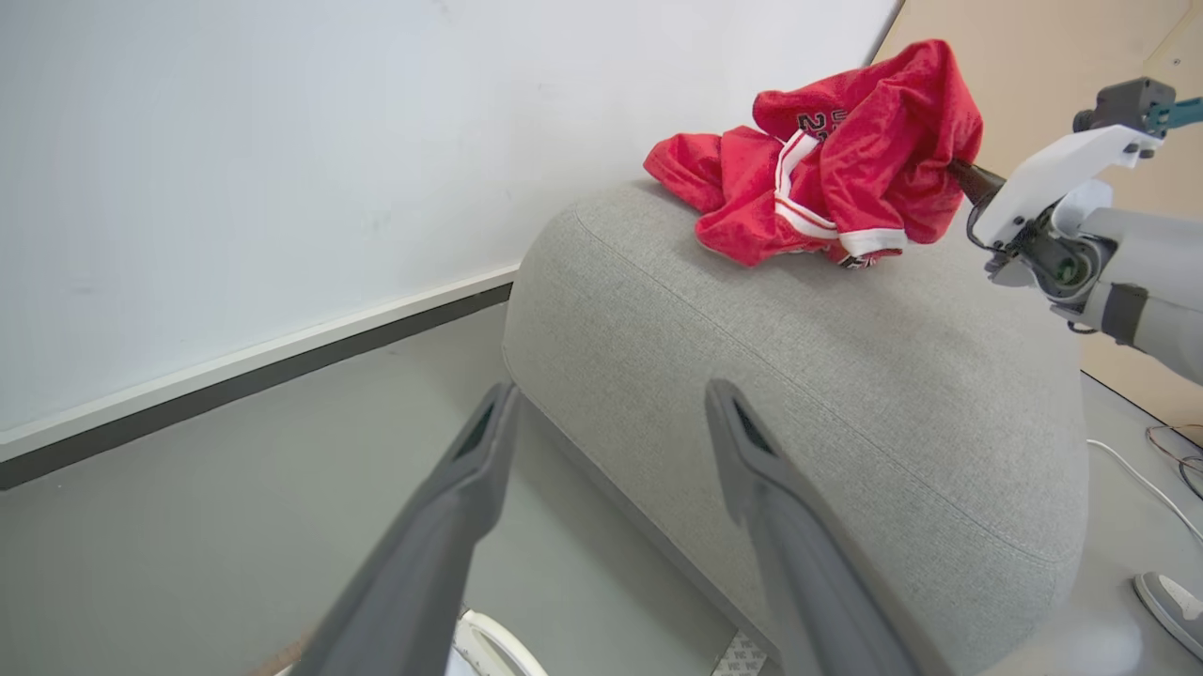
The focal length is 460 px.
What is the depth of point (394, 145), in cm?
52.2
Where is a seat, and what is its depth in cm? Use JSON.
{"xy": [799, 358], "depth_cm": 37.0}
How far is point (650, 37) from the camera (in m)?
0.699
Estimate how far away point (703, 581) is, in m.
0.494
